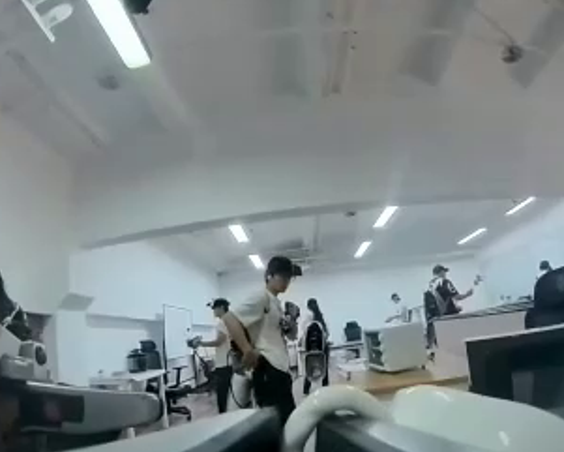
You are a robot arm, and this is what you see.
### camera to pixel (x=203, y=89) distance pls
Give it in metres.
Roughly 2.731m.

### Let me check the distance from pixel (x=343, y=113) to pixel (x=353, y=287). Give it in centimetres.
Roughly 307.9cm.

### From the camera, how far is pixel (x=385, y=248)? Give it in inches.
Roughly 196.7in.

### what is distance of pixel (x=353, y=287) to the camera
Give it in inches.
Roughly 192.9in.

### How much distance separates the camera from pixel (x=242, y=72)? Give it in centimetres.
Roughly 264.3cm.

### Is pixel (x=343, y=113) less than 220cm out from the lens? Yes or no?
No.

